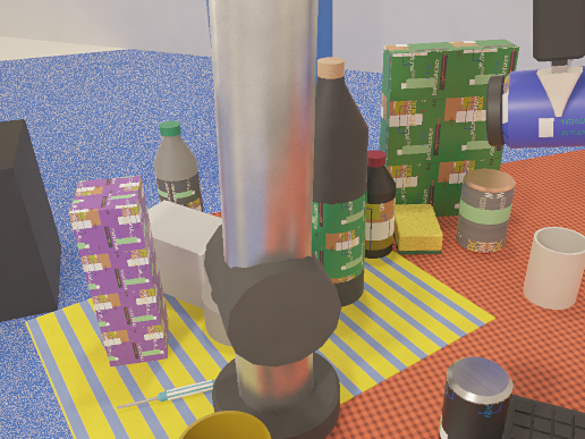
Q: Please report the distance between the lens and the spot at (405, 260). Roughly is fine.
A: 857 mm
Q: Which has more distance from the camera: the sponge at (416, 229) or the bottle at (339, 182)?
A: The sponge
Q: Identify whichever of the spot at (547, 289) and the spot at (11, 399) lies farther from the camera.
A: The spot at (11, 399)
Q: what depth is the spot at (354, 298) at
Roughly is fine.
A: 771 mm
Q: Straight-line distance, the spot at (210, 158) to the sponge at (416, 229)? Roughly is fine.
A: 2124 mm
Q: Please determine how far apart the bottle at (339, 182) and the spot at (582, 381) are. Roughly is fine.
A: 353 mm
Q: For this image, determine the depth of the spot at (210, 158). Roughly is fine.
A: 2883 mm
